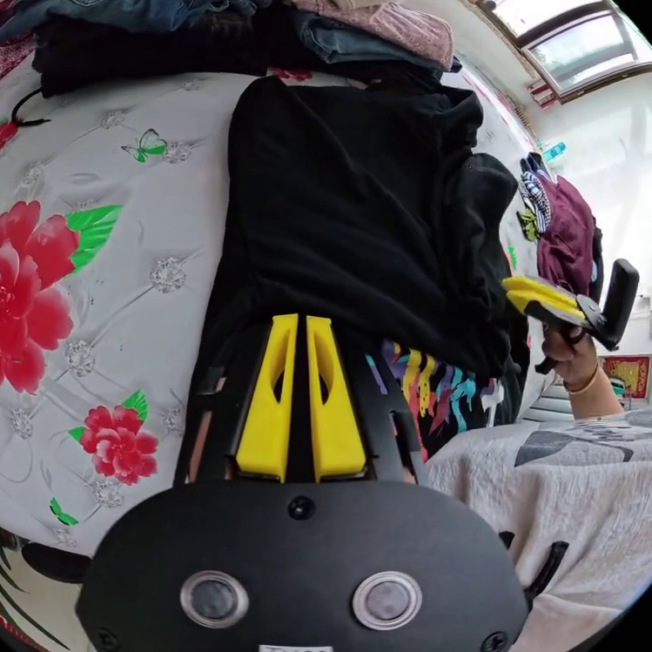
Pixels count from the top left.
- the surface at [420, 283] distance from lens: 31cm
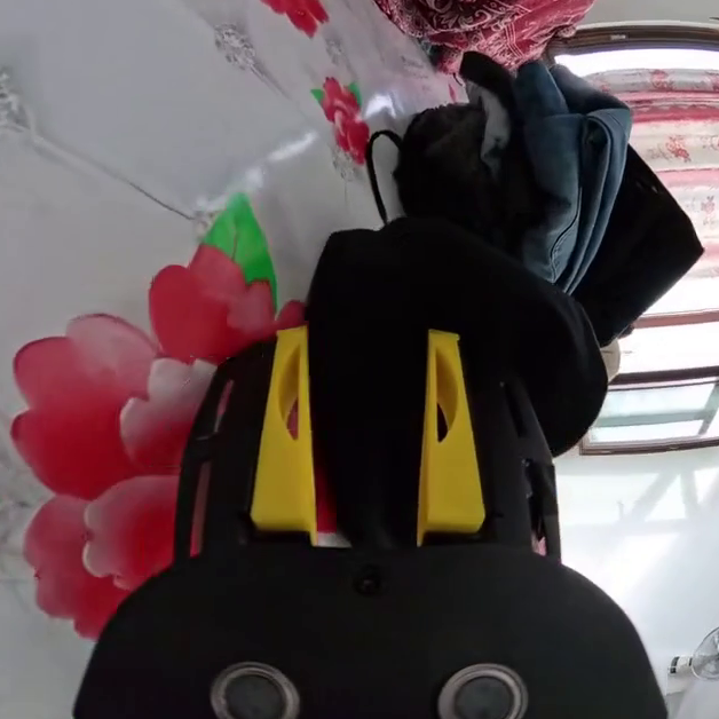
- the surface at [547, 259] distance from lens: 31cm
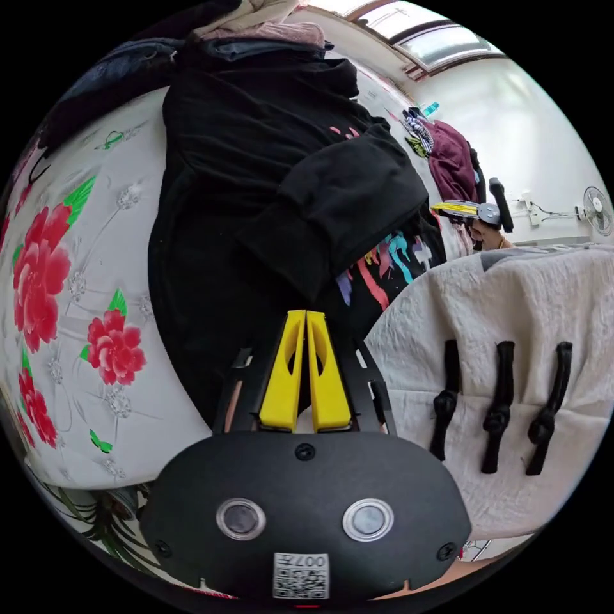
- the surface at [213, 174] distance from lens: 16cm
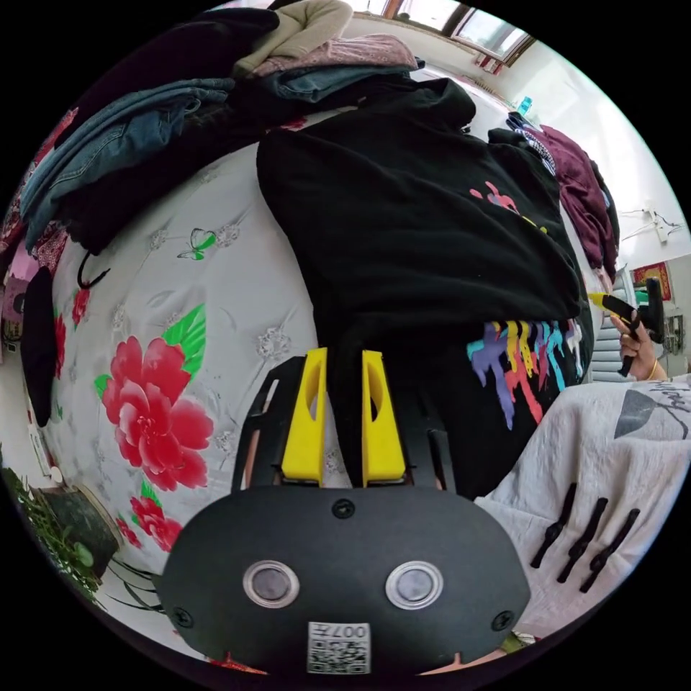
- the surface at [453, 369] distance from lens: 21cm
